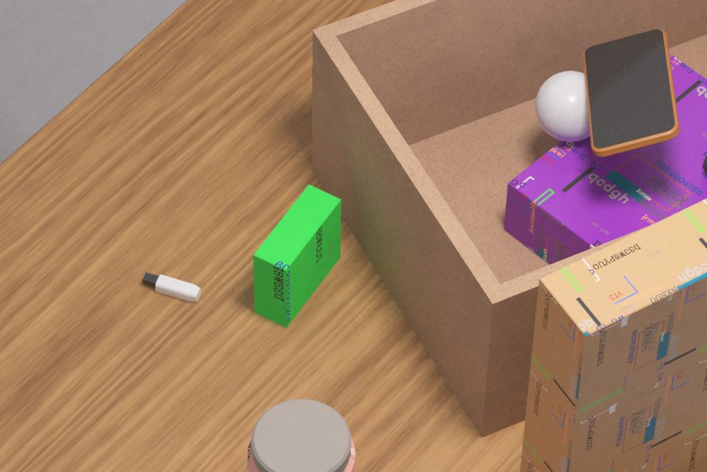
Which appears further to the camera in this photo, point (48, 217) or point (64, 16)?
point (64, 16)

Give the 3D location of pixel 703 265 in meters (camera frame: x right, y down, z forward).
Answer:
(0.242, 0.020, 2.024)

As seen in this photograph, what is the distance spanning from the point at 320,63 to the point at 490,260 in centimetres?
21.6

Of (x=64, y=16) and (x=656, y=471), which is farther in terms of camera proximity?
(x=64, y=16)

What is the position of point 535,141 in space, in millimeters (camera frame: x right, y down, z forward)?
(152, -79, 2452)

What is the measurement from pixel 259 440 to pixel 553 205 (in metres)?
0.367

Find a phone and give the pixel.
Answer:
[630, 93]

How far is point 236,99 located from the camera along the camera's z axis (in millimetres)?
2481

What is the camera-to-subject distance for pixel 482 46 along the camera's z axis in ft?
7.858

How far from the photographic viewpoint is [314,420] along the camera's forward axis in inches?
82.97

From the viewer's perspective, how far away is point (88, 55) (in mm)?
3467

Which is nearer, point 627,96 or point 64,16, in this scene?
point 627,96

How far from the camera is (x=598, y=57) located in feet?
7.709

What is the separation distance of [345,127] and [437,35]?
0.115 m

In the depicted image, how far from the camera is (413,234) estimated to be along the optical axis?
224.6cm

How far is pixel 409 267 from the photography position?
89.89 inches

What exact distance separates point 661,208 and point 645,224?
0.86 inches

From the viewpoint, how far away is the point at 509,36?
2401 mm

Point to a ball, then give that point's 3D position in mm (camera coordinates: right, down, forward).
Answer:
(564,106), at (168, -103, 2331)
